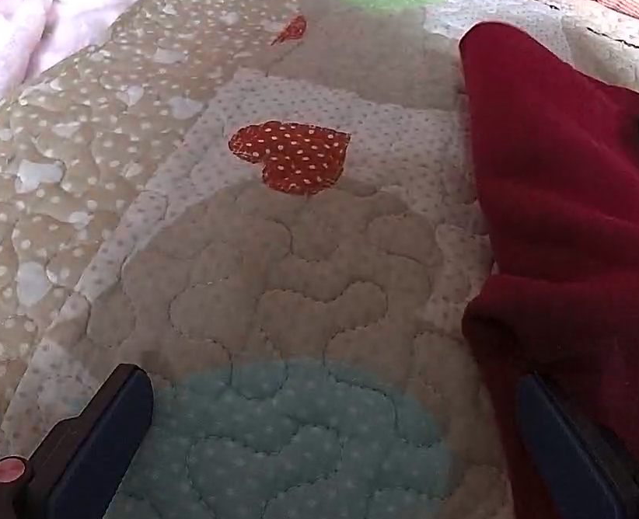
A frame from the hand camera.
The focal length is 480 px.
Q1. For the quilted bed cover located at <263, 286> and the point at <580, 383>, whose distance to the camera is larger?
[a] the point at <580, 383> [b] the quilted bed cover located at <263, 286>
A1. [b] the quilted bed cover located at <263, 286>

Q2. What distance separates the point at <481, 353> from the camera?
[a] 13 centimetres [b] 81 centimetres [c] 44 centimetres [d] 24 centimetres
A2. [a] 13 centimetres

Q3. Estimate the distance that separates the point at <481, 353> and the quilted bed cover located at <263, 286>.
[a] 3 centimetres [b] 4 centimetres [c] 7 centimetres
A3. [c] 7 centimetres

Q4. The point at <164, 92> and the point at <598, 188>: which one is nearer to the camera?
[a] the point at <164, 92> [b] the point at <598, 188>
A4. [b] the point at <598, 188>

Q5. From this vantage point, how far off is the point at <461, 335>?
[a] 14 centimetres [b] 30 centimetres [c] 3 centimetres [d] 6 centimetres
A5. [a] 14 centimetres

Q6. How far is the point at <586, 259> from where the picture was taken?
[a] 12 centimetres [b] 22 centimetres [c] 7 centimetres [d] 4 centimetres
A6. [a] 12 centimetres

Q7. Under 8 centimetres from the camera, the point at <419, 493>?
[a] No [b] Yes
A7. [a] No

